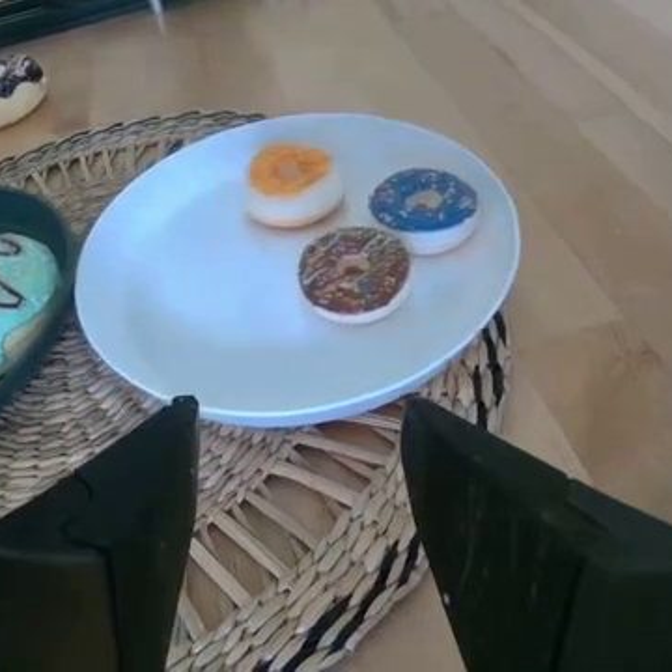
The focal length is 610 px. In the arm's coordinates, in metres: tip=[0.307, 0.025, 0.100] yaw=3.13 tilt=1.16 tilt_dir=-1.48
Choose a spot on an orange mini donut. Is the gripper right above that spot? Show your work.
Orange mini donut: at (297, 189)
Going straight down, the gripper lands at: (360, 637)
Gap right in the picture ≈ -0.004 m
Gap up in the picture ≈ 0.190 m
Picture right, in the arm's axes = (cos(yaw), sin(yaw)) = (cos(3.13), sin(3.13)) = (-1.000, 0.012)
Picture up, in the arm's axes = (-sin(yaw), cos(yaw)) = (-0.012, -1.000)
Move = gap right × picture right + gap up × picture up = -0.004 × (-1.000, 0.012) + 0.190 × (-0.012, -1.000) = (0.002, -0.190) m
Goal = tip + move = (0.307, 0.025) + (0.002, -0.190) = (0.309, -0.165) m
Length of the move = √(0.002² + (-0.190)²) = 0.190 m
Lined up (within 0.02 m)? 0.190 ≥ 0.02, so no
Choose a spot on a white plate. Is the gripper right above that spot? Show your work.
White plate: at (202, 325)
Going straight down, the gripper lands at: (360, 637)
Gap right in the picture ≈ -0.055 m
Gap up in the picture ≈ 0.131 m
Picture right, in the arm's axes = (cos(yaw), sin(yaw)) = (cos(3.13), sin(3.13)) = (-1.000, 0.012)
Picture up, in the arm's axes = (-sin(yaw), cos(yaw)) = (-0.012, -1.000)
Move = gap right × picture right + gap up × picture up = -0.055 × (-1.000, 0.012) + 0.131 × (-0.012, -1.000) = (0.053, -0.132) m
Goal = tip + move = (0.307, 0.025) + (0.053, -0.132) = (0.360, -0.107) m
Length of the move = √(0.053² + (-0.132)²) = 0.142 m
Lined up (within 0.02 m)? 0.142 ≥ 0.02, so no
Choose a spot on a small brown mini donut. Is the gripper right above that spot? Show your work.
Small brown mini donut: at (355, 264)
Going straight down, the gripper lands at: (360, 637)
Gap right in the picture ≈ 0.016 m
Gap up in the picture ≈ 0.141 m
Picture right, in the arm's axes = (cos(yaw), sin(yaw)) = (cos(3.13), sin(3.13)) = (-1.000, 0.012)
Picture up, in the arm's axes = (-sin(yaw), cos(yaw)) = (-0.012, -1.000)
Move = gap right × picture right + gap up × picture up = 0.016 × (-1.000, 0.012) + 0.141 × (-0.012, -1.000) = (-0.018, -0.141) m
Goal = tip + move = (0.307, 0.025) + (-0.018, -0.141) = (0.289, -0.116) m
Length of the move = √((-0.018)² + (-0.141)²) = 0.142 m
Lined up (within 0.02 m)? 0.142 ≥ 0.02, so no
